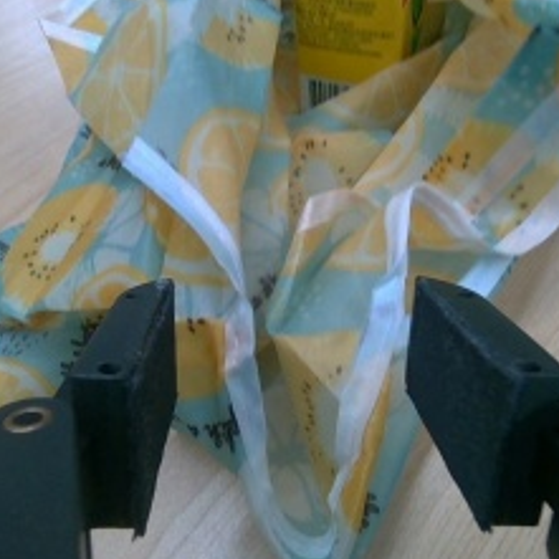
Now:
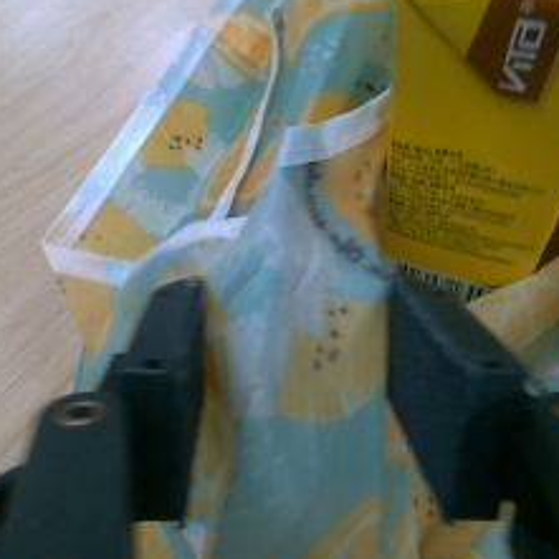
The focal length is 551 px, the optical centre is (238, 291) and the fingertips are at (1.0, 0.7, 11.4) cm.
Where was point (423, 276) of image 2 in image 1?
[327, 89]
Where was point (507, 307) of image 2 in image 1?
[374, 88]
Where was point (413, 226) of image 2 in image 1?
[313, 33]
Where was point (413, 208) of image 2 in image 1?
[311, 13]
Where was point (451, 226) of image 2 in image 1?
[337, 25]
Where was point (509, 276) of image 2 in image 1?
[379, 68]
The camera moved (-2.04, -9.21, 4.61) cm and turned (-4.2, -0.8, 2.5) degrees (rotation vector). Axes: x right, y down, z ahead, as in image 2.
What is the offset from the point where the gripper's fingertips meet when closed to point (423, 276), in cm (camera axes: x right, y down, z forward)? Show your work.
Match in image 1: (327, 89)
Lens distortion: small
Without the rotation = (327, 89) rotated by (4.2, 0.8, -2.5) degrees = (328, 37)
Shift in y = 37 - 276 = -239 px
Pixels from centre = 37 - 291 = -254 px
Depth = (focal length · move down - pixels from centre · move ahead) / shift = (551 · (-9.21) - (-254) · 4.61) / (-239) = (-5074.71 - (-1170.94)) / (-239) = -3903.77 / (-239) = 16.3 cm
Right of the camera = (x - centre x) · depth / focal length = (423 - 238) · 16.3 / 551 = 5.5 cm
Down from the camera = (y - centre y) · depth / focal length = (276 - 291) · 16.3 / 551 = -0.4 cm
Offset = (right, down, depth) - fingertips = (5.5, -0.4, 16.3) - (1.0, 0.7, 11.4) = (4.5, -1.1, 4.9) cm
Between the fingers? no
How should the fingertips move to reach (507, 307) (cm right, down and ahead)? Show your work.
Match in image 1: (374, 88)
Lens distortion: small
Without the rotation = (374, 88) rotated by (4.2, 0.8, -2.5) degrees = (376, 34)
Shift in y = 34 - 307 = -273 px
Pixels from centre = 34 - 291 = -257 px
Depth = (focal length · move down - pixels from centre · move ahead) / shift = (551 · (-9.21) - (-257) · 4.61) / (-273) = (-5074.71 - (-1184.77)) / (-273) = -3889.94 / (-273) = 14.2 cm
Right of the camera = (x - centre x) · depth / focal length = (507 - 238) · 14.2 / 551 = 6.9 cm
Down from the camera = (y - centre y) · depth / focal length = (307 - 291) · 14.2 / 551 = 0.4 cm
Offset = (right, down, depth) - fingertips = (6.9, 0.4, 14.2) - (1.0, 0.7, 11.4) = (5.9, -0.3, 2.8) cm
Between the fingers? no
